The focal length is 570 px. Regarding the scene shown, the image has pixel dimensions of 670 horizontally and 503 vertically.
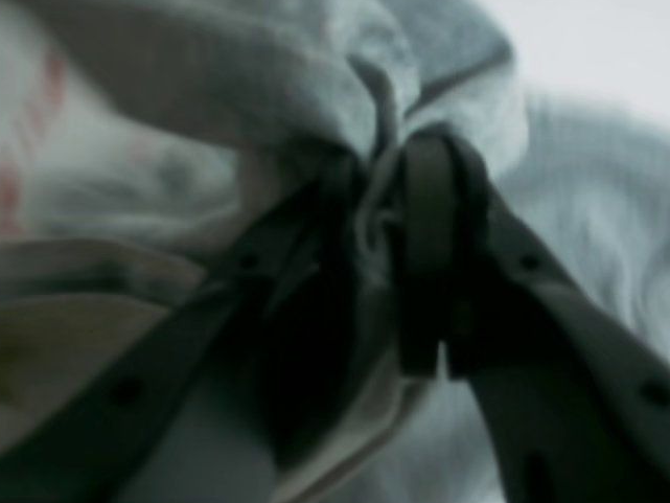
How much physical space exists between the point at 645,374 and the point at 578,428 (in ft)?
0.03

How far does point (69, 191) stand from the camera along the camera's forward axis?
1.317ft

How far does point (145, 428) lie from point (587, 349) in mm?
50

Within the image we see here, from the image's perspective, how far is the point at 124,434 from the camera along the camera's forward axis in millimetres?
61

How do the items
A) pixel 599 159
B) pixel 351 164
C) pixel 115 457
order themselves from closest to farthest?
pixel 115 457, pixel 351 164, pixel 599 159

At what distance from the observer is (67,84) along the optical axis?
0.45 meters

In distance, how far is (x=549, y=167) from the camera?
1.289ft

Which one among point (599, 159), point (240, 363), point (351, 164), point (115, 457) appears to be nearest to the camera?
point (115, 457)

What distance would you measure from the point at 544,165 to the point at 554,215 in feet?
0.15

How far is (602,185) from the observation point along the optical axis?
383 mm

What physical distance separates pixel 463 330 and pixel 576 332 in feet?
0.10

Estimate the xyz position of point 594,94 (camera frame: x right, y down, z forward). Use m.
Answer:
(0.207, -0.125, 0.425)

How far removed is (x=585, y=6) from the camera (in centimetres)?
47.5

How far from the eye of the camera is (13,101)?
441mm

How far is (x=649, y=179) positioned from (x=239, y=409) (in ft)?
1.28

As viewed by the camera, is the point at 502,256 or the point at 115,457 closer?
the point at 115,457

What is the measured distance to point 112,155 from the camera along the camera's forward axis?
16.21 inches

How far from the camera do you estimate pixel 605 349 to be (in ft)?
0.22

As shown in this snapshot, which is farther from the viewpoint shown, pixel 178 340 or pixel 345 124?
pixel 345 124

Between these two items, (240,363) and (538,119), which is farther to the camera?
(538,119)

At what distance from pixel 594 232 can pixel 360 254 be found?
30.5 cm

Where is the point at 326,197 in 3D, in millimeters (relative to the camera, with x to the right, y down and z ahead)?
(-1, -10, 104)

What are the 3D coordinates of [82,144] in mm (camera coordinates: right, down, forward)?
(-178, -77, 421)
